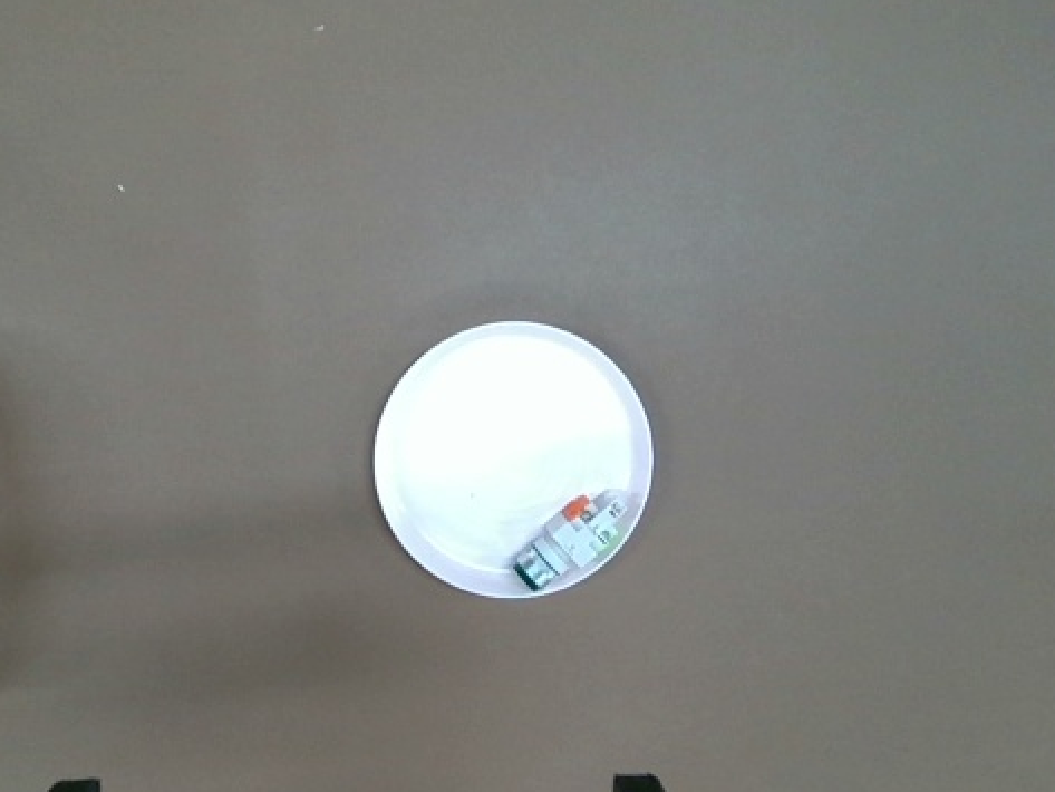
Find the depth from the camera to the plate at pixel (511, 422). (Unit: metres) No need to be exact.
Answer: About 0.58 m.
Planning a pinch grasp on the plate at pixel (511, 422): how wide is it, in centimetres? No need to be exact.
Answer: Just about 18 cm.
